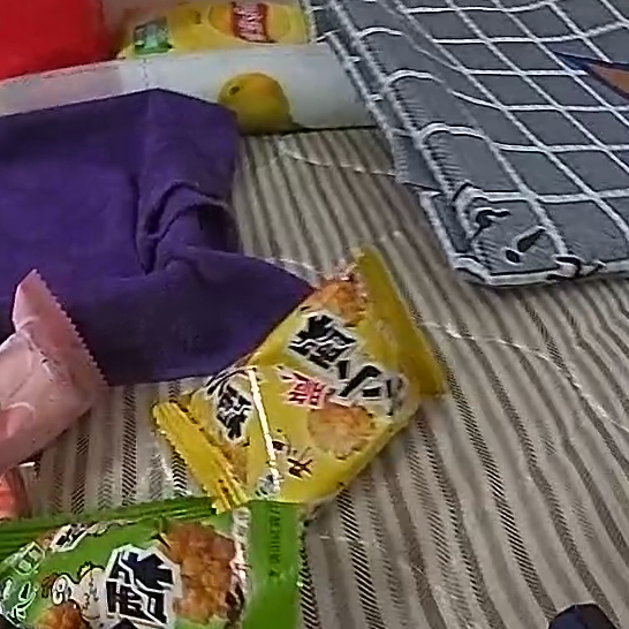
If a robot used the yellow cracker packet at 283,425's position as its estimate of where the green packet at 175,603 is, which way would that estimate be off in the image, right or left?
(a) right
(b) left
(a) right
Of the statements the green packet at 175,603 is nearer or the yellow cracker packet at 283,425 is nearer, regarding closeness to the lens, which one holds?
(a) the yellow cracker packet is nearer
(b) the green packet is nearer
(b) the green packet is nearer
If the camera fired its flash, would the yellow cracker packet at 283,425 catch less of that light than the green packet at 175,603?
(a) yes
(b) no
(a) yes
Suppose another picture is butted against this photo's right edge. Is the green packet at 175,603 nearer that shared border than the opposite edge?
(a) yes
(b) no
(b) no
